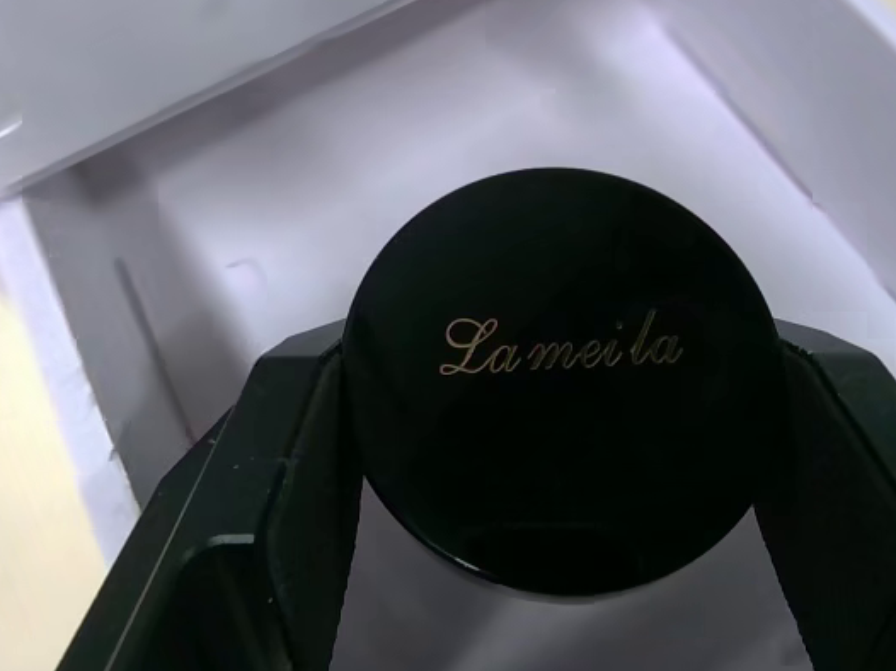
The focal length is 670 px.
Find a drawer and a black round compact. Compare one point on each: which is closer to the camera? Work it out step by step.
Drawer: at (677, 45), depth: about 16.8 cm
Black round compact: at (562, 348), depth: about 7.8 cm
Comparison: 7.8 < 16.8
Closer: black round compact
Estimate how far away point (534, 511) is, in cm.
7.5
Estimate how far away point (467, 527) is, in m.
0.074
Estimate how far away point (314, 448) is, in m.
0.068
